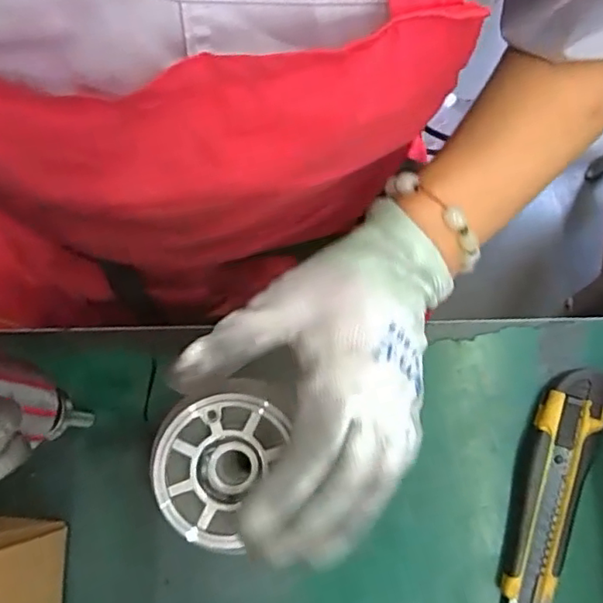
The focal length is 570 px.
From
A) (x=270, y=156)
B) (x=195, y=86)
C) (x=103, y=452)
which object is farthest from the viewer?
(x=103, y=452)

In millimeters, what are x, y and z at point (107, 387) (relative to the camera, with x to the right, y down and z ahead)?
(-123, 55, 379)

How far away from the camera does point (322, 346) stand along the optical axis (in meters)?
0.241

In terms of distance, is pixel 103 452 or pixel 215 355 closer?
pixel 215 355

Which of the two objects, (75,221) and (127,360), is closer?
(75,221)

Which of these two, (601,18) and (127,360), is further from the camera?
(127,360)

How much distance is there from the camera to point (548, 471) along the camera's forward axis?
0.331 meters

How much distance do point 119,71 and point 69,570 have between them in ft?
0.942

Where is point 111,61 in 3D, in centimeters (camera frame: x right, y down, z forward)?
(-6.3, -8.1, 20.4)

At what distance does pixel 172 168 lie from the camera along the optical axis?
234 millimetres

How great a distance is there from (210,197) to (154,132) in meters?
0.043

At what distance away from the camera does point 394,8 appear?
6.93 inches

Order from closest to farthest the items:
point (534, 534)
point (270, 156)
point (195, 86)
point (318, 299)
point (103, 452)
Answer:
1. point (195, 86)
2. point (270, 156)
3. point (318, 299)
4. point (534, 534)
5. point (103, 452)

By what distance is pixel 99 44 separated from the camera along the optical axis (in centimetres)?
20.1

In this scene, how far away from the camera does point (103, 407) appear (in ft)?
1.229

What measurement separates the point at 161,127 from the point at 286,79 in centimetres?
5.3

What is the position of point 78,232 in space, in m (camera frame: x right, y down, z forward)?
(-0.106, -0.033, 0.288)

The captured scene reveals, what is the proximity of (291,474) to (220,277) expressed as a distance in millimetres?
198

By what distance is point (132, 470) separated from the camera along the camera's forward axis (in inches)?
14.26

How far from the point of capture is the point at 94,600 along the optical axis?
34.5 cm

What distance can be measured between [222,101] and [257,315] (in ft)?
0.312

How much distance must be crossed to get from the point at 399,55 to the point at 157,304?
0.268 meters

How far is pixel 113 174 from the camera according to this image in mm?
236
